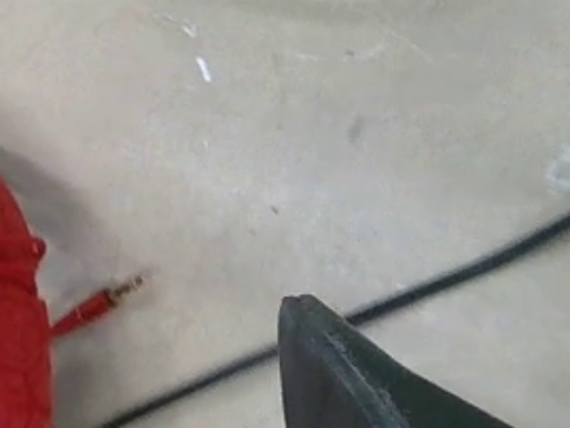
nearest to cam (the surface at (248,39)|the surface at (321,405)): surface at (321,405)
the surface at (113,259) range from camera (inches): 11
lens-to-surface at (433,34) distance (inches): 10
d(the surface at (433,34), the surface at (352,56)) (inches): 1
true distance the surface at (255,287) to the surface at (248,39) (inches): 3
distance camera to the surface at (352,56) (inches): 11
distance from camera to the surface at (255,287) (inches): 11
